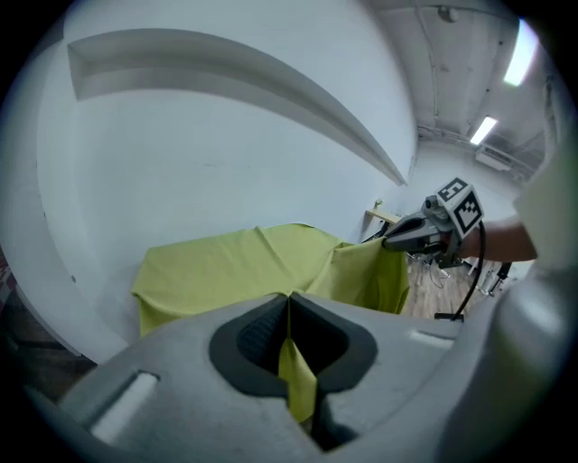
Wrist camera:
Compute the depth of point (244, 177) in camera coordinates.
Roughly 0.608 meters from the viewpoint.
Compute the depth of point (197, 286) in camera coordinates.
Roughly 0.312 meters from the viewpoint.
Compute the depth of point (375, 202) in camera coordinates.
Roughly 1.924 meters from the viewpoint.
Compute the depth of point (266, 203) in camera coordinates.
Roughly 0.748 meters from the viewpoint.
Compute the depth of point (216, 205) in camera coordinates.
Roughly 0.580 meters from the viewpoint.
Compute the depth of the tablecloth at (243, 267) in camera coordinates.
Roughly 0.416 meters from the viewpoint.
